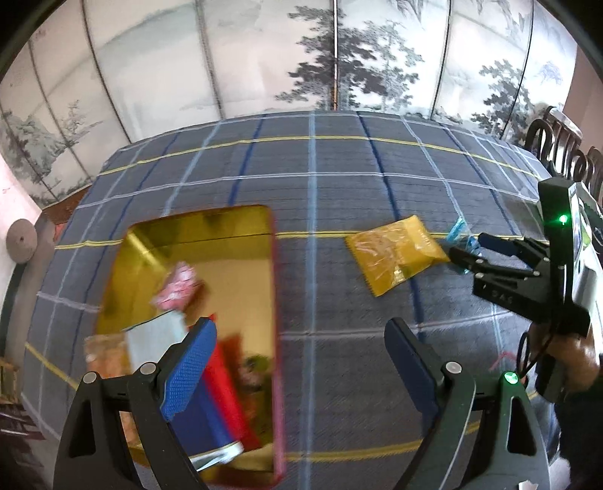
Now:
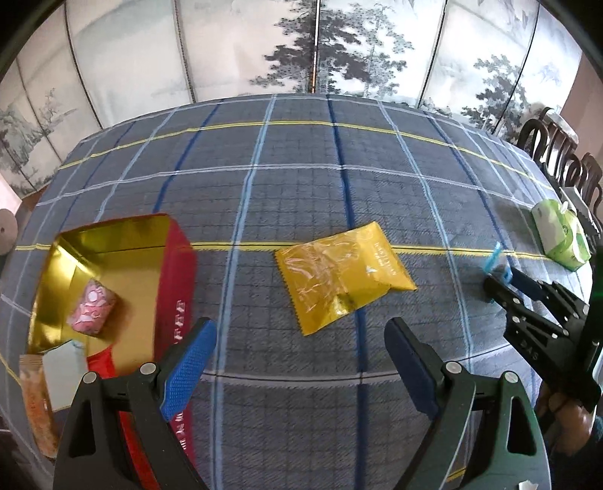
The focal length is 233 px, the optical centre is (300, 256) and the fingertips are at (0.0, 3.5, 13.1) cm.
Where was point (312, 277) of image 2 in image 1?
[377, 254]
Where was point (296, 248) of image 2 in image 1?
[362, 234]
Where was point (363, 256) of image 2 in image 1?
[412, 238]
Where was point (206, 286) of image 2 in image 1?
[293, 265]
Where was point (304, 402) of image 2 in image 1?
[380, 348]
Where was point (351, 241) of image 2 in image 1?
[402, 227]
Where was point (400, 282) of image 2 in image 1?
[440, 256]
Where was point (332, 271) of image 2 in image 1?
[392, 249]
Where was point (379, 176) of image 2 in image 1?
[412, 181]
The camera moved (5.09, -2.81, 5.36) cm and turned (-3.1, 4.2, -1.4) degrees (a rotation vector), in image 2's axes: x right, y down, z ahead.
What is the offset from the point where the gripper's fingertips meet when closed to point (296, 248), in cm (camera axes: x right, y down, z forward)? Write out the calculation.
Same point in image 1: (362, 234)
Lens distortion: small
With the camera's turn undone = (362, 234) rotated by (3.1, -4.2, 1.4) degrees = (345, 223)
Parallax in x = 345 - 296 = 49 px
Pixels from centre = 345 - 300 = 45 px
Depth = (focal length × move right - pixels from centre × move ahead) / parallax = (233 × 5.09 - 45 × 5.36) / 49 = (1185.97 - 241.2) / 49 = 944.77 / 49 = 19.3 cm
Right of the camera = (x - centre x) × depth / focal length = (296 - 300) × 19.3 / 233 = -0.3 cm
Down from the camera = (y - centre y) × depth / focal length = (248 - 256) × 19.3 / 233 = -0.7 cm
Offset = (right, down, depth) - fingertips = (-0.3, -0.7, 19.3) - (0.0, 3.5, 13.1) = (-0.3, -4.2, 6.2) cm
Between the fingers? no
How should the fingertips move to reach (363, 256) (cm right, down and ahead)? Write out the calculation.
Same point in image 1: (412, 238)
Lens distortion: too large to triangulate
Depth by eye ≈ 17.3 cm
Right of the camera = (x - centre x) × depth / focal length = (363 - 300) × 17.3 / 233 = 4.7 cm
Down from the camera = (y - centre y) × depth / focal length = (256 - 256) × 17.3 / 233 = 0.0 cm
Offset = (right, down, depth) - fingertips = (4.7, 0.0, 17.3) - (0.0, 3.5, 13.1) = (4.7, -3.5, 4.2) cm
Between the fingers? no
